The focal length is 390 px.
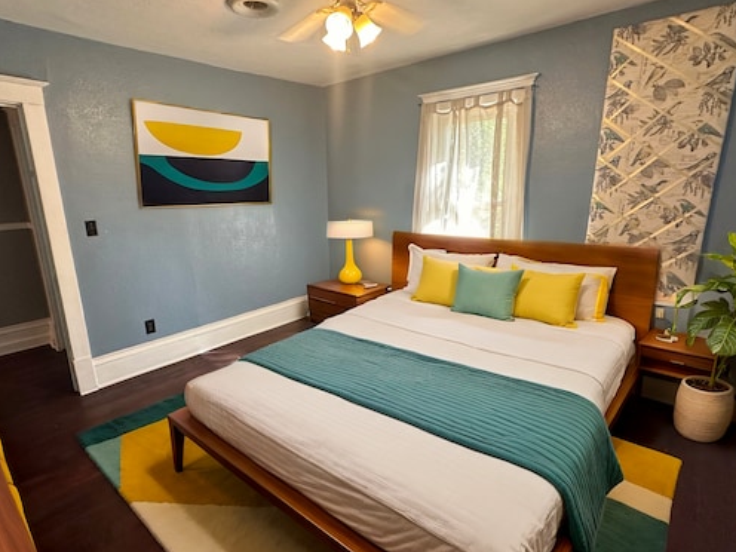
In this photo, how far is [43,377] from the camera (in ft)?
9.94

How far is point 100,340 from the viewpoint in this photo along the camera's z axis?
287cm

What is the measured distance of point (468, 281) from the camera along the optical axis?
2.79 metres

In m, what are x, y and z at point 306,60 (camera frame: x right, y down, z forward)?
(-0.53, -1.82, 3.20)

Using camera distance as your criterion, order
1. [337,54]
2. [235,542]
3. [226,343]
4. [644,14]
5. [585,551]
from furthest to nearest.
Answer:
[226,343], [337,54], [644,14], [235,542], [585,551]

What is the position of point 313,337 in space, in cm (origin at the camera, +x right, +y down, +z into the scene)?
(-34, 38, 239)

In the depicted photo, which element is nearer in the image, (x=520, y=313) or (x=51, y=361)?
(x=520, y=313)

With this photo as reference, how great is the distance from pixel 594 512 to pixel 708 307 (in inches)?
62.2

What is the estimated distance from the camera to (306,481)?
1.48 metres

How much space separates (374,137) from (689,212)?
2.54 meters

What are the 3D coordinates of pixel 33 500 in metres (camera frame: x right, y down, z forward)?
(-1.65, 1.11, 1.85)

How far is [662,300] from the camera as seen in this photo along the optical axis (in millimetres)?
2666

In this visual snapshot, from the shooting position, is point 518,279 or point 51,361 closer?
point 518,279

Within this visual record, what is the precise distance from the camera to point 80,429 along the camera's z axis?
2.39m

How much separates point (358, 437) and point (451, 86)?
9.56 ft

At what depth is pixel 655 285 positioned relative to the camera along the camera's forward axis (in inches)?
103

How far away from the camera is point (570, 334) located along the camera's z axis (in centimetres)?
240

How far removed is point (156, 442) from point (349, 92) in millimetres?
3474

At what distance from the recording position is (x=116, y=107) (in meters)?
2.73

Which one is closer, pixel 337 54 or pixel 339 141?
pixel 337 54

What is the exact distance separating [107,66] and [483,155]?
9.41 feet

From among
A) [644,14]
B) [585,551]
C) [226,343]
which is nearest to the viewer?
[585,551]

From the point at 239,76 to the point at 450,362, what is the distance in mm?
3079
